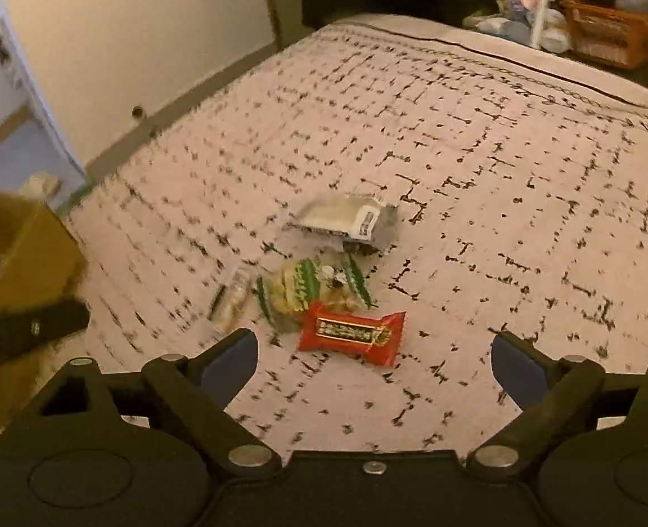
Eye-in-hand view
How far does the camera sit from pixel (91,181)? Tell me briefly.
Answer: Roughly 49.6 in from the viewpoint.
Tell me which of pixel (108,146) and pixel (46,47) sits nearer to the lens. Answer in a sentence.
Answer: Pixel (46,47) is closest.
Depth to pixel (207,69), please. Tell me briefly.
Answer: 55.0 in from the camera.
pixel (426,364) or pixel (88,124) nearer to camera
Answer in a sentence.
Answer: Pixel (426,364) is closest.
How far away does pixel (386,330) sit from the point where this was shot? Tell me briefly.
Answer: Estimated at 9.7 in.
